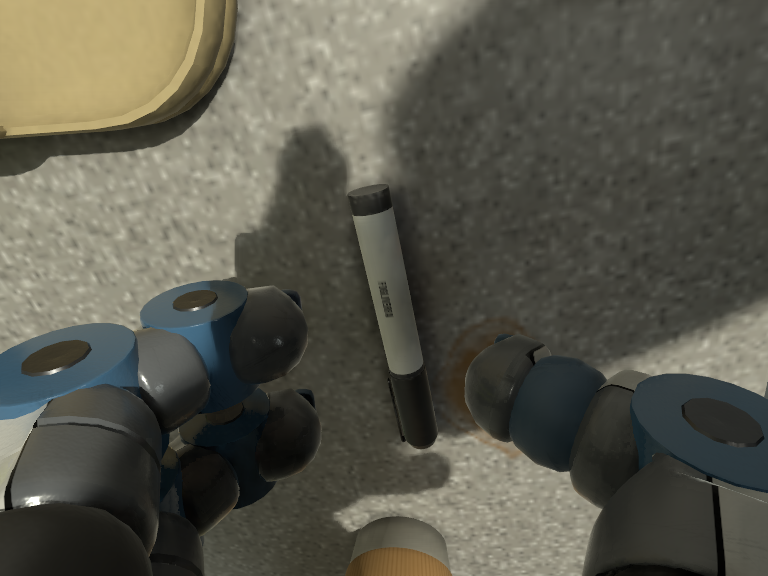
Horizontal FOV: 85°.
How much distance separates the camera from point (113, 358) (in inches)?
2.71

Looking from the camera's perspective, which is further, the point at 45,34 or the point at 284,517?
the point at 284,517

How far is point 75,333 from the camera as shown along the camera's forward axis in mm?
76

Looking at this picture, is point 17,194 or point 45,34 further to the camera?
point 17,194

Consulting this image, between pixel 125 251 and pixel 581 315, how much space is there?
0.217 m

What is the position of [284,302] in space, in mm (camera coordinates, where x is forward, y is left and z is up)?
(92, 22, -3)

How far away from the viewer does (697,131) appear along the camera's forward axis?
0.519 ft

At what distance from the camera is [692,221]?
173 millimetres

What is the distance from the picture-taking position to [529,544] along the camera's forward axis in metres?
0.270

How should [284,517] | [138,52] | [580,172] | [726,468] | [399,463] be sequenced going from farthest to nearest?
1. [284,517]
2. [399,463]
3. [580,172]
4. [138,52]
5. [726,468]

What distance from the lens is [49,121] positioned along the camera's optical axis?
5.91 inches

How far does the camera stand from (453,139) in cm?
16.7

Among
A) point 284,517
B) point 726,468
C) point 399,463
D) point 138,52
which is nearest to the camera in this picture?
point 726,468

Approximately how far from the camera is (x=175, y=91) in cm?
14.1

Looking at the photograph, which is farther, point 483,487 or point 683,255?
point 483,487

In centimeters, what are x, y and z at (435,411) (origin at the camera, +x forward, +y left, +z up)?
(22.8, -2.8, -6.7)

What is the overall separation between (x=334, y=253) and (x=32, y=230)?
0.475ft

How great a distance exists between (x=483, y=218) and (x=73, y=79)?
6.34 inches

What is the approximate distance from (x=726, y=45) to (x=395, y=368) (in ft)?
0.571

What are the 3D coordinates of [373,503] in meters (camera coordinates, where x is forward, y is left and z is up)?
(0.265, 0.007, -0.135)

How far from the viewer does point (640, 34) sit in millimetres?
147

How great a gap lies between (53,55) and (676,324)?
0.891 ft

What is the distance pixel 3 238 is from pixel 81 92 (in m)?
0.103
